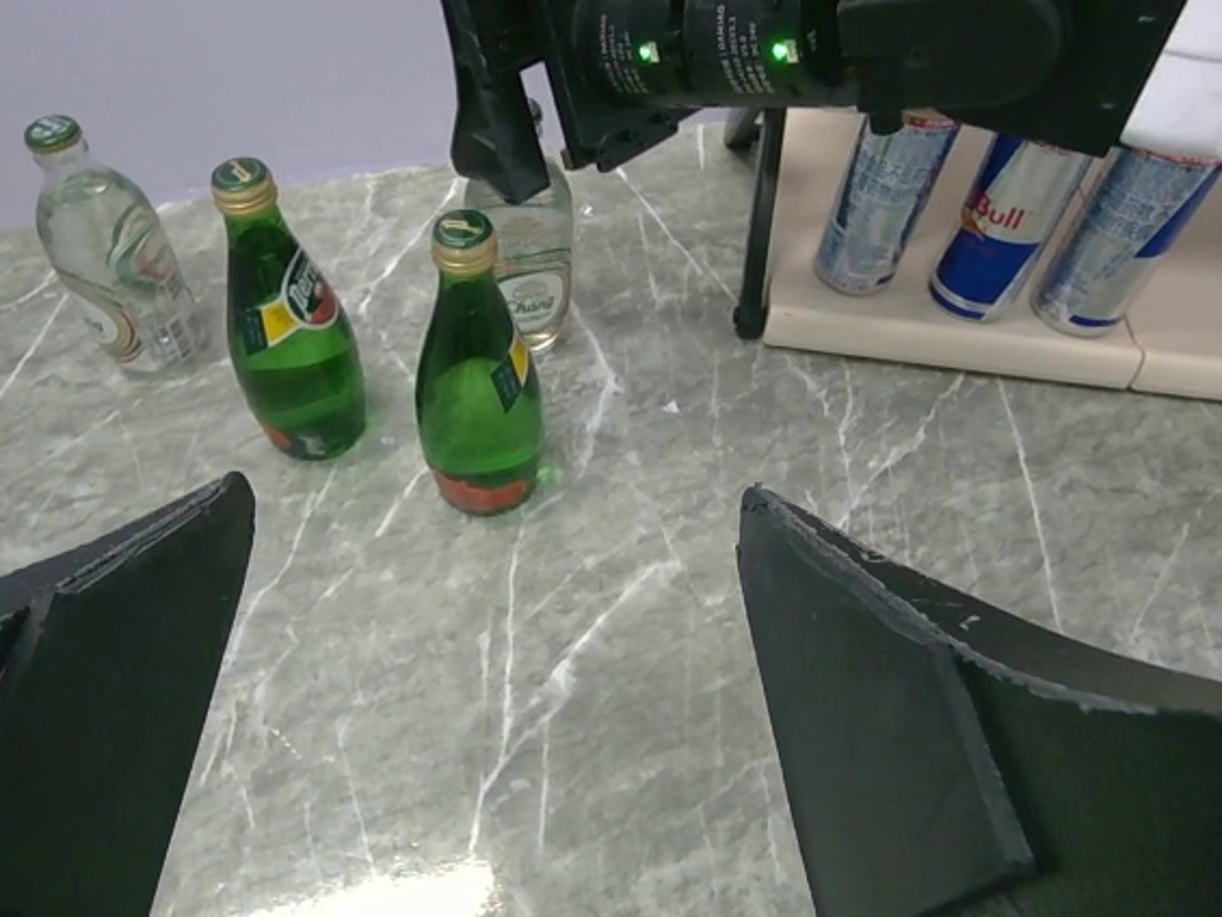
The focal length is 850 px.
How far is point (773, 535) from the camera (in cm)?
12.8
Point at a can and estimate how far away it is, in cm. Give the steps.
Pixel: (1021, 191)
Edges: (962, 206), (1043, 247)
Size in pixels = sqrt((1043 - 962)**2 + (247 - 206)**2) = 91 px
Physical size ~ 5.2 cm
Distance from the camera = focal length * physical size / size in pixels = 850 * 5.2 / 91 = 48.6 cm
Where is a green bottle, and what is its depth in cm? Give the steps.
Pixel: (479, 414)
Edges: (420, 362), (530, 362)
Size in pixels = 530 - 420 = 110 px
Physical size ~ 5.3 cm
Distance from the camera = focal length * physical size / size in pixels = 850 * 5.3 / 110 = 41.0 cm
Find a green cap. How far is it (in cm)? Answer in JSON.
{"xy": [50, 133], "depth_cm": 43.5}
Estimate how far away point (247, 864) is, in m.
0.374
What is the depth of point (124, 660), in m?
0.103
